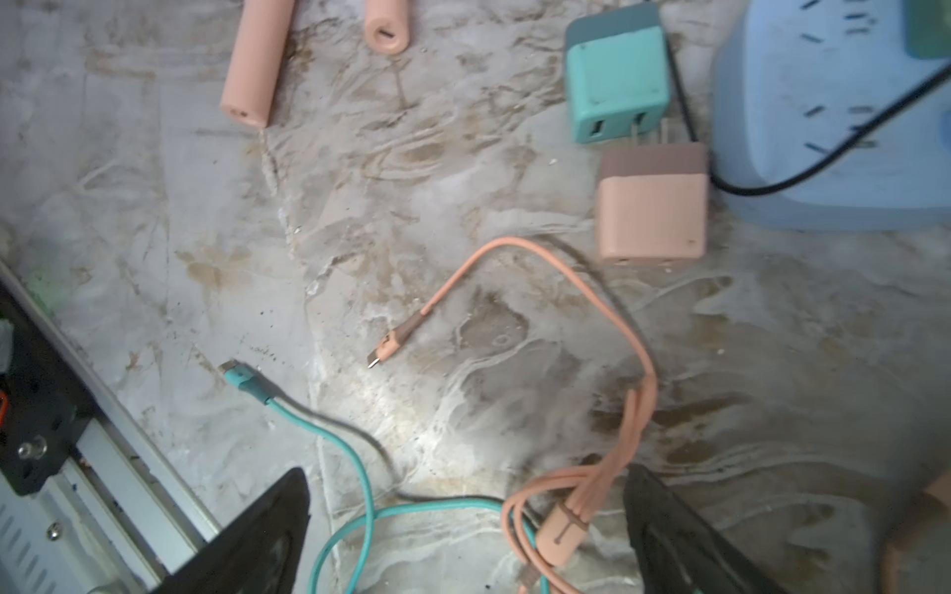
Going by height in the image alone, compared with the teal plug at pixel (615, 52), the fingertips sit lower.
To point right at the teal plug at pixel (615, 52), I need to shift 63 mm to the right and 111 mm up.
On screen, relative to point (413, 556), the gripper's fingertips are higher.
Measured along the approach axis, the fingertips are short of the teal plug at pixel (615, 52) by 114 mm.
